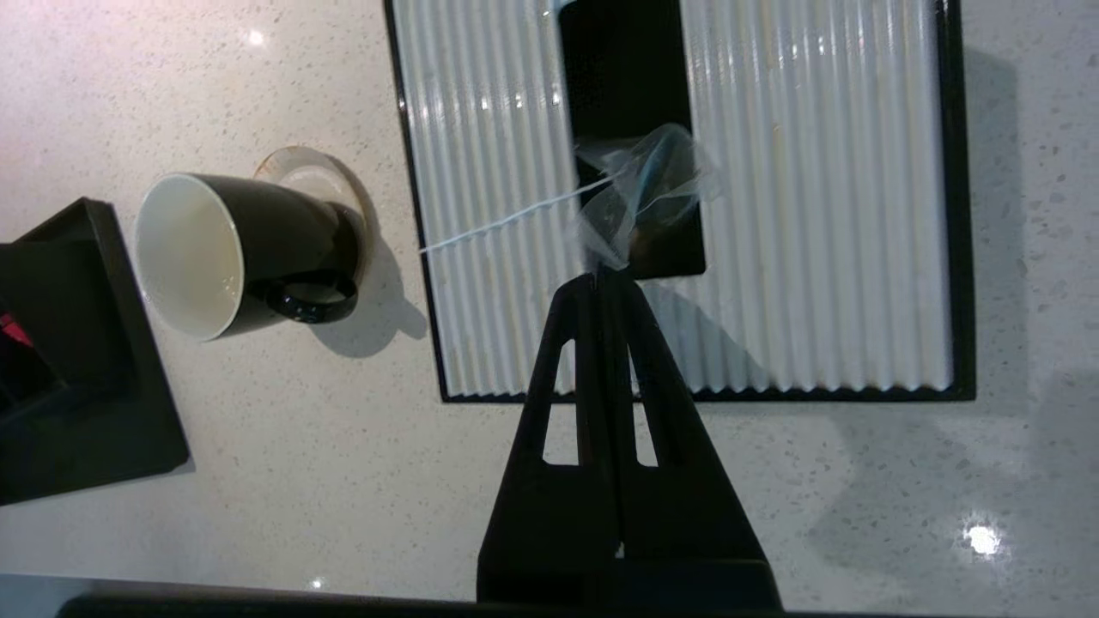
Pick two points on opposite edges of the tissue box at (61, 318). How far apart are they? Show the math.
Actual span ≈ 25.9 cm
Endpoints: (43, 223), (95, 485)
Apparent span = sqrt((95 - 43)^2 + (485 - 223)^2) = 267 px
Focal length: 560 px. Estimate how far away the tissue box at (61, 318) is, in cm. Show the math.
Depth = focal length * actual span / apparent span = 560 * 25.9 / 267 = 54.3 cm
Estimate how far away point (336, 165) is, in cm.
36.8
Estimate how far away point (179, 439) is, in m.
0.477
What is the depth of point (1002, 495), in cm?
23.9
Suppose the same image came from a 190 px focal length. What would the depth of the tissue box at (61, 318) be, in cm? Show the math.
Depth = focal length * actual span / apparent span = 190 * 25.9 / 267 = 18.4 cm
